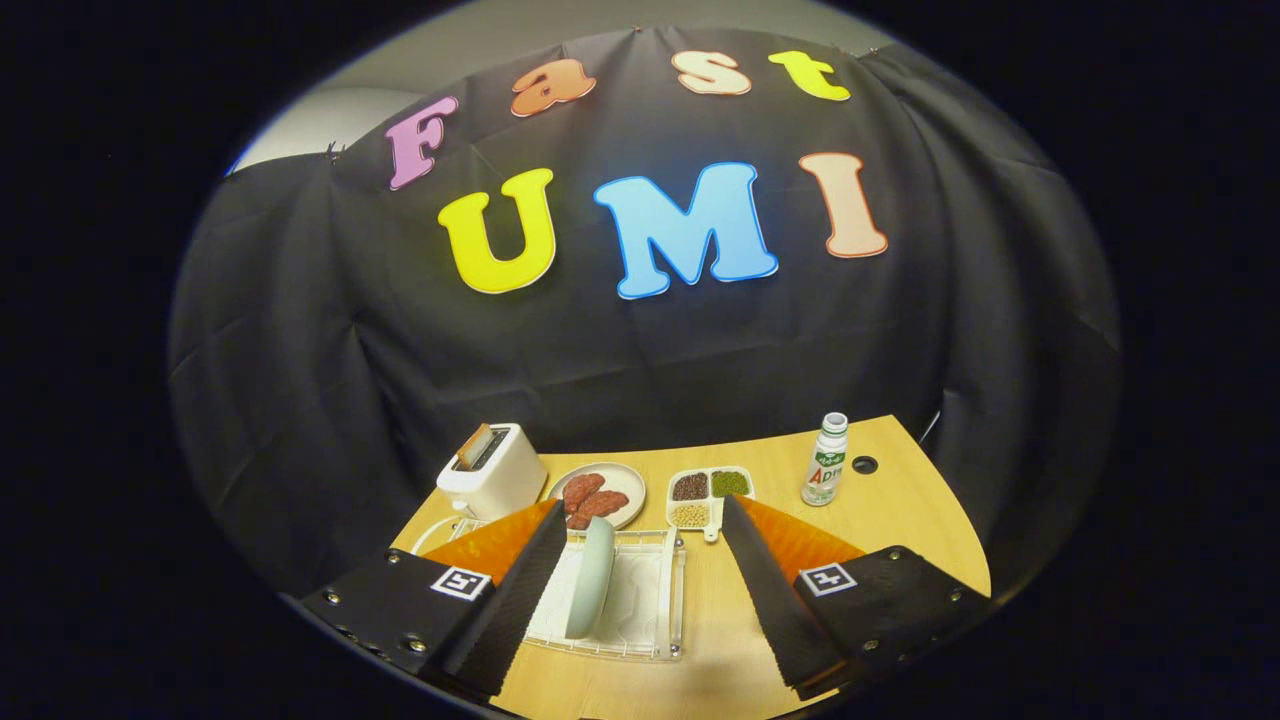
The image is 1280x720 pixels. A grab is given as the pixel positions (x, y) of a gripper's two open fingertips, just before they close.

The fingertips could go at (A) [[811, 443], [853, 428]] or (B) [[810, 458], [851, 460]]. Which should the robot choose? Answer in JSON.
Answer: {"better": "A", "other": "misses"}

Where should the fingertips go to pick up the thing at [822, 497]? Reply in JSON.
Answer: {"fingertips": [[810, 431], [854, 442]]}

